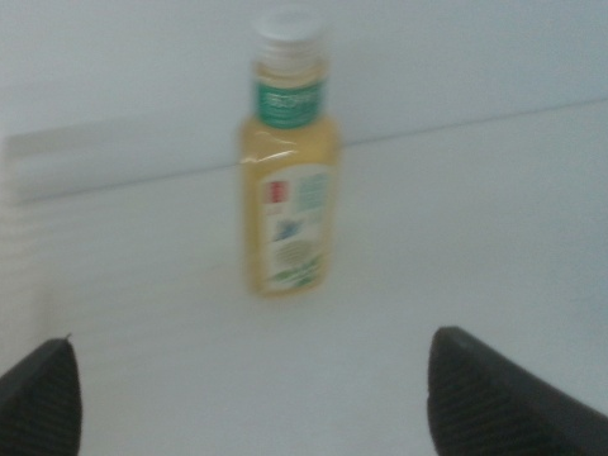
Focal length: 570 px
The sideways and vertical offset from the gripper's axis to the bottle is 3 cm to the right and 0 cm up.
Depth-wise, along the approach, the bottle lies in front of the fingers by 23 cm.
